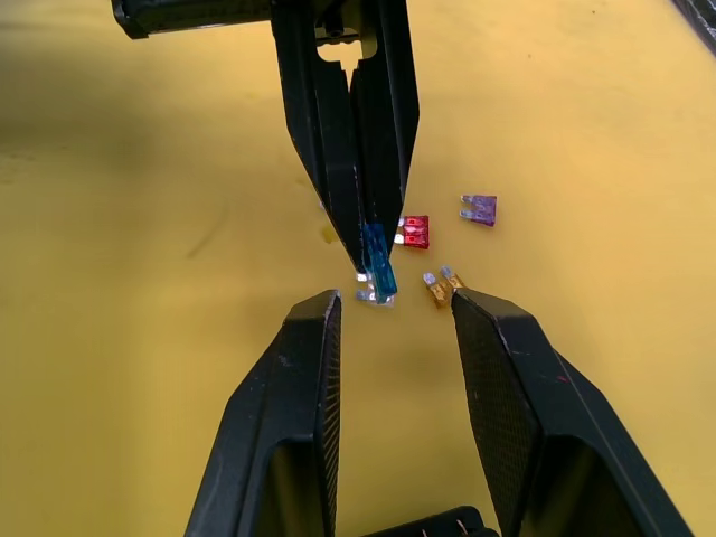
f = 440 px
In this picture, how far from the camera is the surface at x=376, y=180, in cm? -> 10.8 cm.
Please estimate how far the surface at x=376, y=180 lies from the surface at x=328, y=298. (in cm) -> 3.3 cm.
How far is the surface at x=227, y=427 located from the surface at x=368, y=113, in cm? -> 7.9 cm.
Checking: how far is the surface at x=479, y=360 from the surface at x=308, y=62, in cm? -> 7.9 cm.
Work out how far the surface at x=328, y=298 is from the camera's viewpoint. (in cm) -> 9.3 cm.
